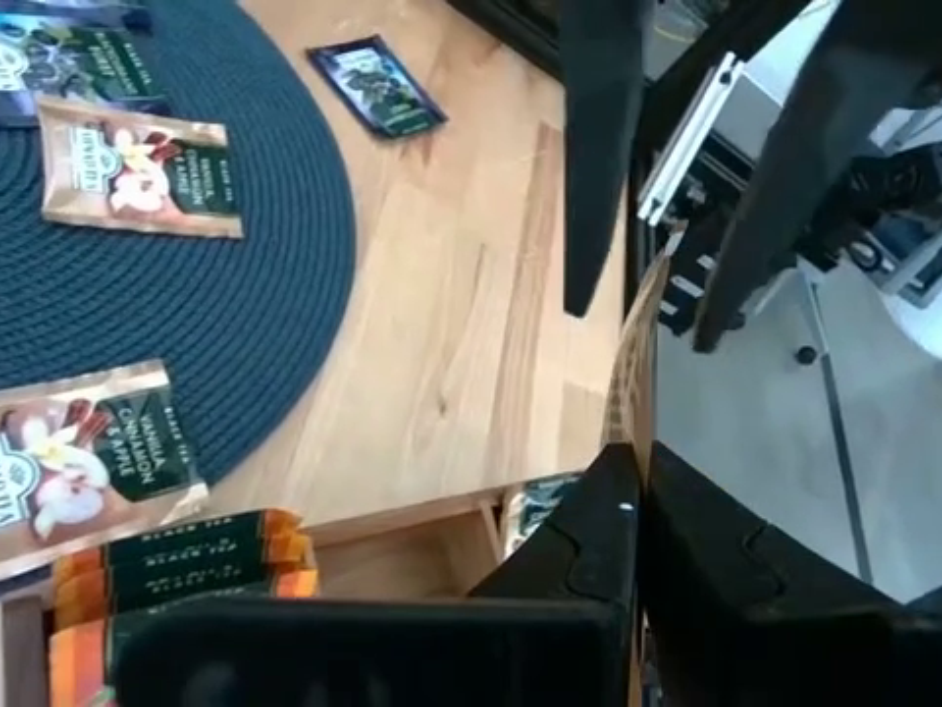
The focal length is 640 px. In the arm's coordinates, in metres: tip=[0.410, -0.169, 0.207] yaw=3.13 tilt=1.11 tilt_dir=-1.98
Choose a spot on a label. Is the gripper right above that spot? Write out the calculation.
Label: at (0, 470)
Going straight down, the gripper lands at: (249, 657)
Offset right in the image ≈ -0.099 m
Offset up in the image ≈ 0.048 m
Image right, in the arm's axes = (cos(yaw), sin(yaw)) = (cos(3.13), sin(3.13)) = (-1.000, 0.012)
Image up, in the arm's axes = (-sin(yaw), cos(yaw)) = (-0.012, -1.000)
Move = offset right × image right + offset up × image up = -0.099 × (-1.000, 0.012) + 0.048 × (-0.012, -1.000) = (0.098, -0.049) m
Goal = tip + move = (0.410, -0.169) + (0.098, -0.049) = (0.508, -0.218) m
Length of the move = √(0.098² + (-0.049)²) = 0.110 m
Lined up (within 0.02 m)? 0.110 ≥ 0.02, so no
